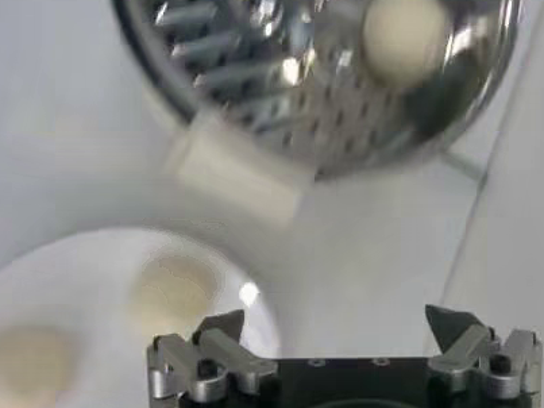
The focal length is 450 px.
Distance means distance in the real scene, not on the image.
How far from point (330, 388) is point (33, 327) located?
1.189ft

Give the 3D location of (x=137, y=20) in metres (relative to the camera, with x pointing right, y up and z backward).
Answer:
(-0.084, 0.115, -0.292)

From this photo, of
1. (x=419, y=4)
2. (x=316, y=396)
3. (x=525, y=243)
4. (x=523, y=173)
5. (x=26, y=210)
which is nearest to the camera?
(x=316, y=396)

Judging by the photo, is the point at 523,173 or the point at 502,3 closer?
the point at 502,3

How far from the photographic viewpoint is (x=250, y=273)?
1.597 feet

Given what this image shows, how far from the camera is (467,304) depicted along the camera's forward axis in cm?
54.7

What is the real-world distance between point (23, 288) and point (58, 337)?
5.6 centimetres

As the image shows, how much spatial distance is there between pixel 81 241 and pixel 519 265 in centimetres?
46.8

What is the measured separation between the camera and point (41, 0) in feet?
1.412

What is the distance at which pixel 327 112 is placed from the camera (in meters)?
0.354

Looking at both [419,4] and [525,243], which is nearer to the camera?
[419,4]

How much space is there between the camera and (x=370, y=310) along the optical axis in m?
0.532

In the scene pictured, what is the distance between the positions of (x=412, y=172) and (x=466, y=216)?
0.103 metres

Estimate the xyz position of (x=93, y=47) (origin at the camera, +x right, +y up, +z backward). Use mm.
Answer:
(-167, 147, -442)

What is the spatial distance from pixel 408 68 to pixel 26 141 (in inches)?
13.46

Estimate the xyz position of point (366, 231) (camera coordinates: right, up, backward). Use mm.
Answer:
(115, -33, -528)

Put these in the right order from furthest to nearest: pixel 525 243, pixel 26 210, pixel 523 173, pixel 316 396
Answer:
1. pixel 523 173
2. pixel 525 243
3. pixel 26 210
4. pixel 316 396

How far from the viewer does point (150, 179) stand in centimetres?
45.7

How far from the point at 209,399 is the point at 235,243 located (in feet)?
1.113

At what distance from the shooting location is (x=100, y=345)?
17.33 inches

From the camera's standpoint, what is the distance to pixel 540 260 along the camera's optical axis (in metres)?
0.473

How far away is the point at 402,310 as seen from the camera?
0.545 meters

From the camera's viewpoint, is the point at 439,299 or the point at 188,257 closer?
the point at 188,257
